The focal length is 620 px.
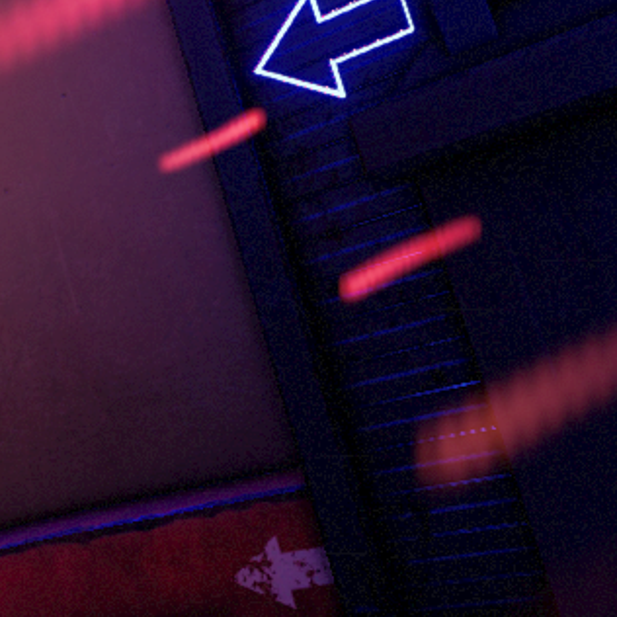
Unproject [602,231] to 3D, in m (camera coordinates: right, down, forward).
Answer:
(1.97, -0.54, 4.21)

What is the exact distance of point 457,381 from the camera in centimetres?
508

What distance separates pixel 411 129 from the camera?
13.9 feet

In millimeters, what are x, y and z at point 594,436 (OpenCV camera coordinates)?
(1917, 809, 4474)

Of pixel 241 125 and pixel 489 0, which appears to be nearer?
pixel 489 0

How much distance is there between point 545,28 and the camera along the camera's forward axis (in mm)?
4138

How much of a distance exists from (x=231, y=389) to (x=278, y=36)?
3.40 m

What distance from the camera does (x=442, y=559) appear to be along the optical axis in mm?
5360

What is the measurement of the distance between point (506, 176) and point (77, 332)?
4739 mm

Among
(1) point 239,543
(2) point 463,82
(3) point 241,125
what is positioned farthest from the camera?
(1) point 239,543

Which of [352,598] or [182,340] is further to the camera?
[182,340]

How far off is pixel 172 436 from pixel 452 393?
299 centimetres

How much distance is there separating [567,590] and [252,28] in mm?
4881

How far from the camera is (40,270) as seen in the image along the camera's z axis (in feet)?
22.4

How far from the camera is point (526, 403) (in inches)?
180

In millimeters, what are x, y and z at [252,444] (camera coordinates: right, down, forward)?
(-546, 1246, 6394)

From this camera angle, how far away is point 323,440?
5.31 metres

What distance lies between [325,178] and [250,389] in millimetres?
2289

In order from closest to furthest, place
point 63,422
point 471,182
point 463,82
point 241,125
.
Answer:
point 463,82, point 471,182, point 241,125, point 63,422

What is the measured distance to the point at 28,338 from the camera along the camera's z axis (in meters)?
6.99

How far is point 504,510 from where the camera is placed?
5126 millimetres

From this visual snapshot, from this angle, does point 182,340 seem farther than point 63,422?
No

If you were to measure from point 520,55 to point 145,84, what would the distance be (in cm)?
388
